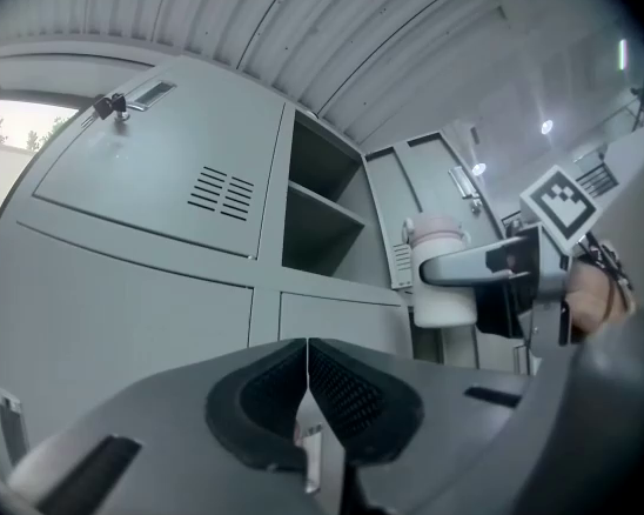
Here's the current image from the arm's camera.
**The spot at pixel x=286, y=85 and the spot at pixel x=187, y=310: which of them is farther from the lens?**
The spot at pixel x=286, y=85

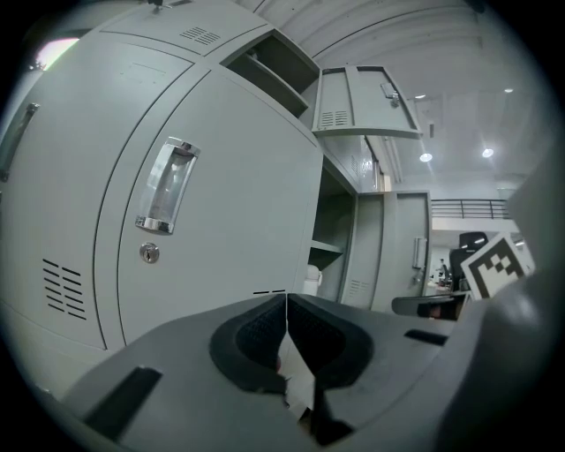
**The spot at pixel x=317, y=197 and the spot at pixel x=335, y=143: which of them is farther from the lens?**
The spot at pixel x=335, y=143

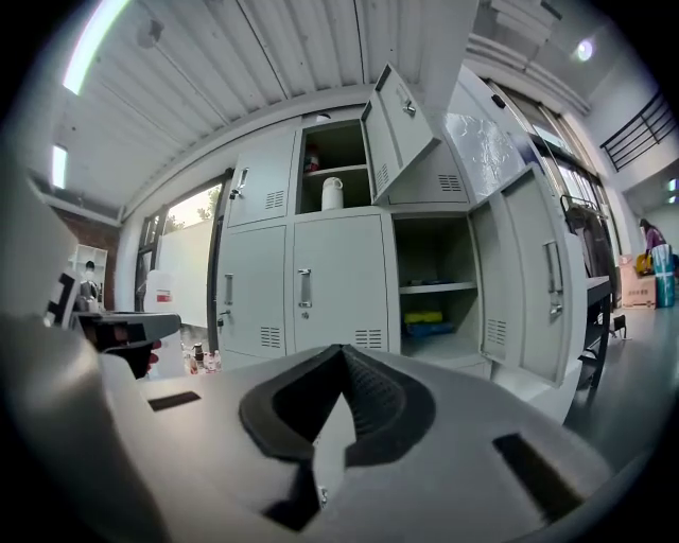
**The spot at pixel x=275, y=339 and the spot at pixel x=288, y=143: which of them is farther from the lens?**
The spot at pixel x=288, y=143

